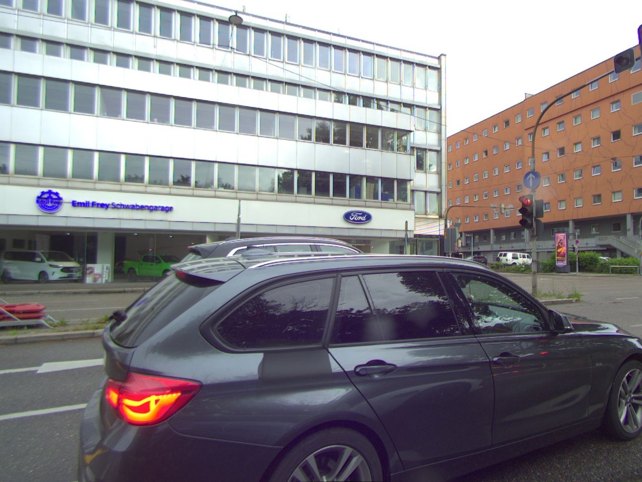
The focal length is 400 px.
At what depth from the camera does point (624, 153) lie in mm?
49438

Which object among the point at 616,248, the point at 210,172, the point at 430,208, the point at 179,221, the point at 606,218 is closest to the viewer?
the point at 179,221

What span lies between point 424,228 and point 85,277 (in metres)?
24.1

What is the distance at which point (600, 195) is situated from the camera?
5235cm

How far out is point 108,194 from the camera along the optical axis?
22.6 metres

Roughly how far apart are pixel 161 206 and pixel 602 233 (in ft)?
173

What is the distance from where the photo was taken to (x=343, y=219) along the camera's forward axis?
2683cm

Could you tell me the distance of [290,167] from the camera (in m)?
28.5

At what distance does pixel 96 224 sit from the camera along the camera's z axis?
2244 centimetres

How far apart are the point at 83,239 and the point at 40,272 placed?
39.4ft

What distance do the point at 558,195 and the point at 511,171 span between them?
1075 cm

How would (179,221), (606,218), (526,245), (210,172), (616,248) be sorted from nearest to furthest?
(179,221) → (210,172) → (616,248) → (606,218) → (526,245)

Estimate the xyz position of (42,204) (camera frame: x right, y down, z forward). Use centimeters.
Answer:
(-1435, -179, 2149)

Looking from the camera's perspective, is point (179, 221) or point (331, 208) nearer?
point (179, 221)

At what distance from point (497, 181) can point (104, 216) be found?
66.7 m

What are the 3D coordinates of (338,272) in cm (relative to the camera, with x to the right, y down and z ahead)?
(10, 17, 216)

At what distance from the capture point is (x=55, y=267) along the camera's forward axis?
2402cm

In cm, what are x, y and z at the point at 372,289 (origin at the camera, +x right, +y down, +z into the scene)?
(41, 37, 311)

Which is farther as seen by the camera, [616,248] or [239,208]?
[616,248]

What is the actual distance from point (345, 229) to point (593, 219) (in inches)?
1932

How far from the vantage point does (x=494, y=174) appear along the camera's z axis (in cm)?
7203

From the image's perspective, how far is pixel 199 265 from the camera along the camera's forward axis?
2157mm

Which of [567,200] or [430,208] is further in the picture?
[567,200]
